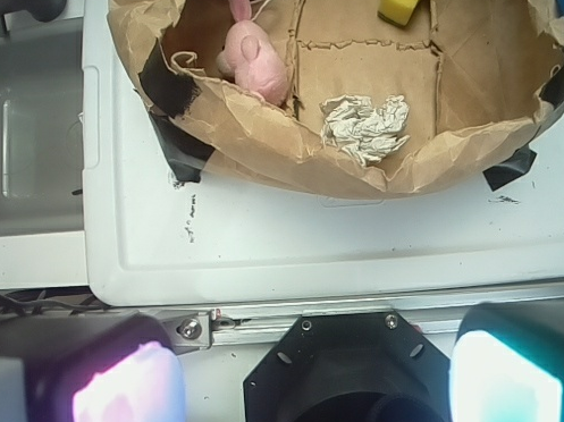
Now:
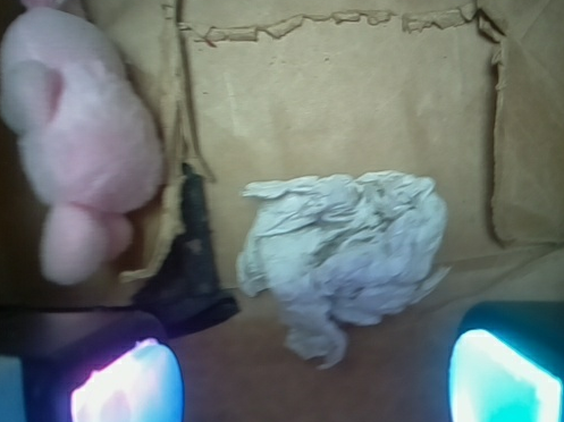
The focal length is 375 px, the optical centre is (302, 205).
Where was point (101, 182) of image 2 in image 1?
[271, 83]
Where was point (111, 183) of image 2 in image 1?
[274, 86]
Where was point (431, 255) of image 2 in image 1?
[402, 121]
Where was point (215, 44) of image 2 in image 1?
[311, 49]
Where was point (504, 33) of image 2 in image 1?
[442, 51]
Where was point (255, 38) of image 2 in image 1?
[329, 47]
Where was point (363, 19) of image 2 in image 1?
[379, 43]
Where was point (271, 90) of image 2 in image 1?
[335, 70]
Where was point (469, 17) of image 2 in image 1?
[427, 45]
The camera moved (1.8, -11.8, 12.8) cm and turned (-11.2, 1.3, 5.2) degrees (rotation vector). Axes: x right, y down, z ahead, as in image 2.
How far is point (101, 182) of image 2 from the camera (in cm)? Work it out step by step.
Same point in image 1: (271, 83)
Lens distortion: small
With the camera's turn undone = (271, 83) rotated by (11.2, -1.3, -5.2) degrees = (244, -1)
Disparity in y = -1 - 182 = -183 px
Pixels from centre = -1 - 205 = -206 px
Depth = (focal length * move down - pixels from centre * move ahead) / disparity = (375 * (-11.8) - (-206) * 12.8) / (-183) = (-4425 - (-2636.8)) / (-183) = -1788.2 / (-183) = 9.8 cm
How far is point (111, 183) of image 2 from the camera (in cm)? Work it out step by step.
Same point in image 1: (274, 86)
Lens distortion: small
With the camera's turn undone = (274, 86) rotated by (11.2, -1.3, -5.2) degrees = (247, 2)
Disparity in y = 2 - 183 = -181 px
Pixels from centre = 2 - 205 = -203 px
Depth = (focal length * move down - pixels from centre * move ahead) / disparity = (375 * (-11.8) - (-203) * 12.8) / (-181) = (-4425 - (-2598.4)) / (-181) = -1826.6 / (-181) = 10.1 cm
